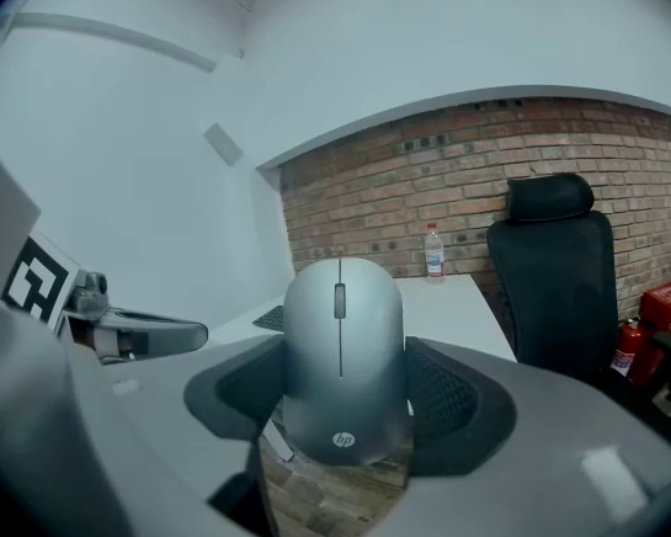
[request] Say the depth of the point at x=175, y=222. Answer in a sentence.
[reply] From the lens, the point at x=175, y=222 is about 25.0 in away.
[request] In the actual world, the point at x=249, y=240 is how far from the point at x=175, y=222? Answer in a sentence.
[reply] Going straight from the point at x=249, y=240 to the point at x=175, y=222 covers 13.8 in.
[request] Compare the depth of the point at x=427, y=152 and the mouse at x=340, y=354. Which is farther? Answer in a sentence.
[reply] Looking at the point at x=427, y=152 and the mouse at x=340, y=354, the one further back is the point at x=427, y=152.
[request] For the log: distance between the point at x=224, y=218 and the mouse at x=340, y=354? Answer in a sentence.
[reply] The actual distance between the point at x=224, y=218 and the mouse at x=340, y=354 is close to 36.8 in.
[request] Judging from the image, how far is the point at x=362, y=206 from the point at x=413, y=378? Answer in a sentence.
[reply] The estimated distance from the point at x=413, y=378 to the point at x=362, y=206 is 31.9 in.
